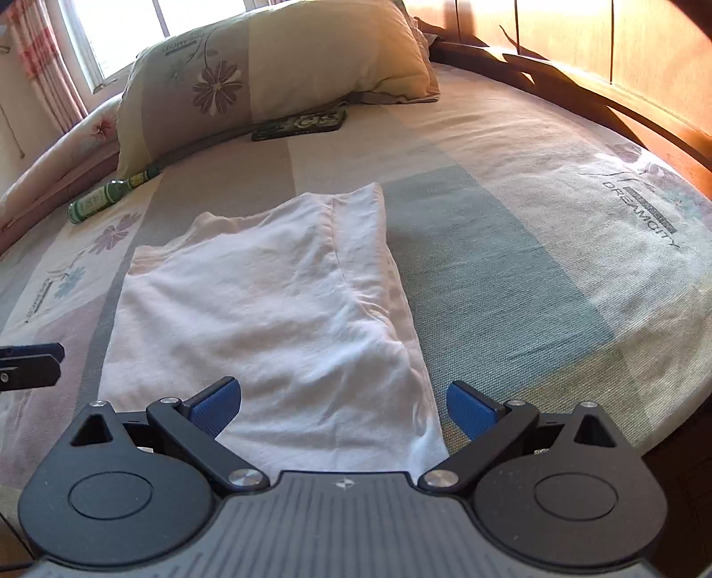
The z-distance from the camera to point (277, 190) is 14 inches.
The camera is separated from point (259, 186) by 15 inches.
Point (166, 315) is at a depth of 9 inches.
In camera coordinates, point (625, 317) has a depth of 6 inches.
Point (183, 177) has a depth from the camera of 19 inches.
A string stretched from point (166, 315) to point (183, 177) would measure 14 inches.
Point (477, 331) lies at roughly 7 inches from the camera.
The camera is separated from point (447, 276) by 9 inches.
